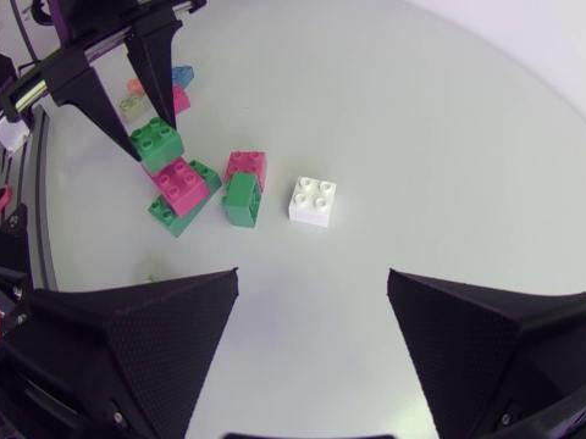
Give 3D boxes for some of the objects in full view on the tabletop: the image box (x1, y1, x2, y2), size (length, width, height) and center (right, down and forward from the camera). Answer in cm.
1. white toy brick: [288, 177, 337, 227]; [3.1, 3.1, 2.3]; [1.5, -1.3, 22.0] cm

